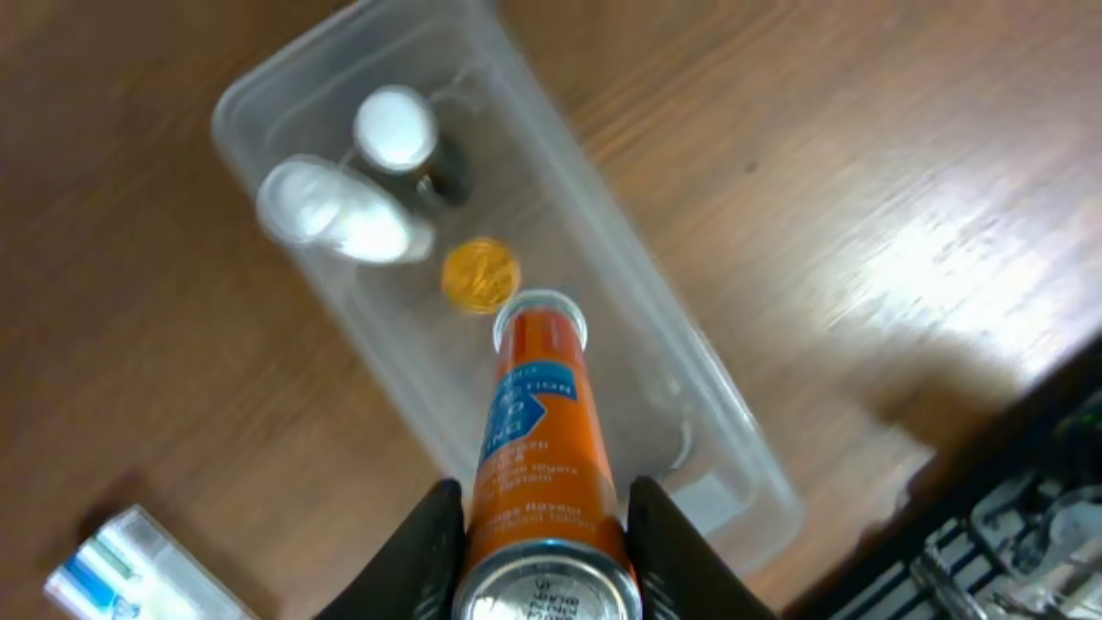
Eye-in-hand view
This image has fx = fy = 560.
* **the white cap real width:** 3 cm.
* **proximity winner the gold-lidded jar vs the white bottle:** The white bottle.
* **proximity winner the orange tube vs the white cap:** The orange tube.
